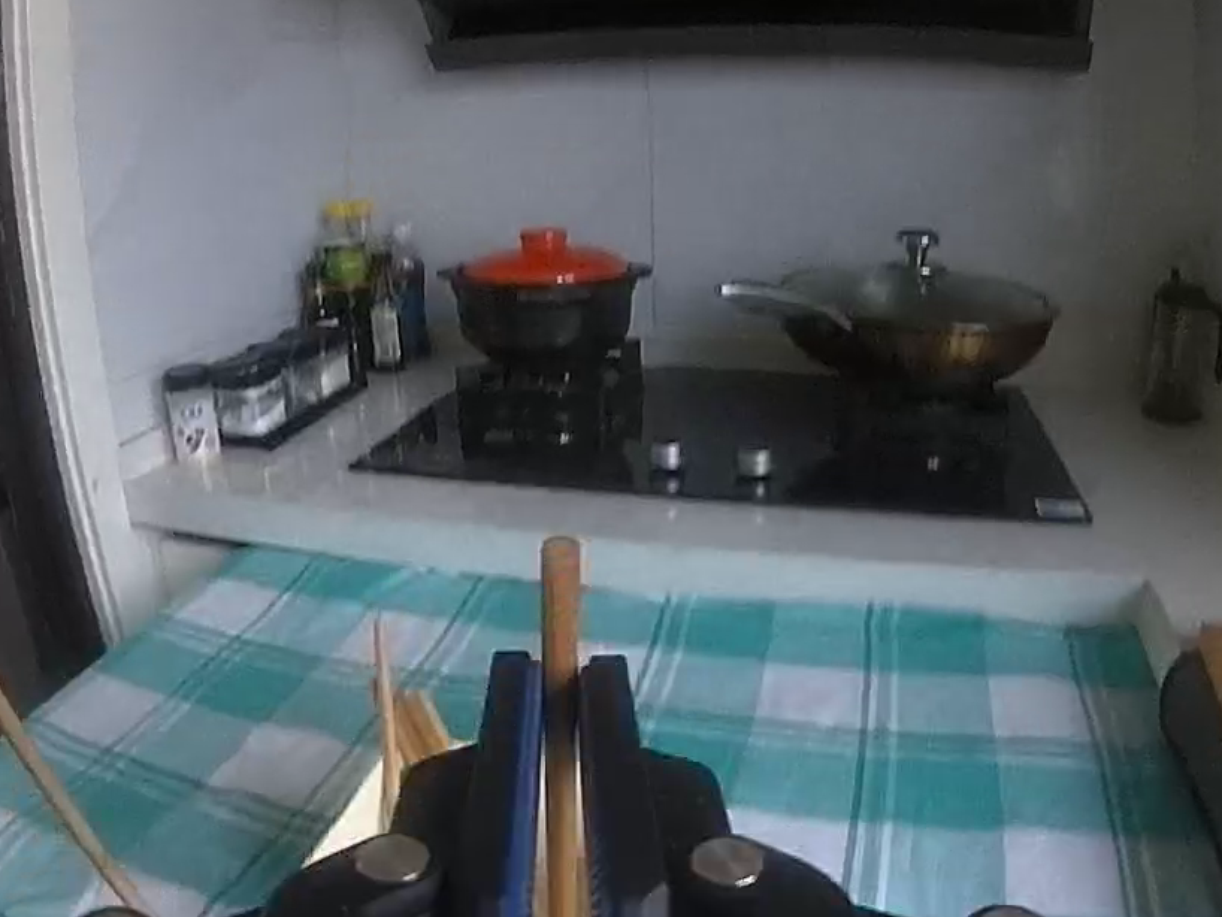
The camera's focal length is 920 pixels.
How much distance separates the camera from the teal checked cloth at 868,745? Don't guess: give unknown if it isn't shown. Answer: Somewhere near 58.2cm.
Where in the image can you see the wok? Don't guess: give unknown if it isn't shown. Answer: 913,312
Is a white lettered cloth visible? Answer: no
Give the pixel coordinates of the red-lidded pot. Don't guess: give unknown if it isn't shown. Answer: 554,297
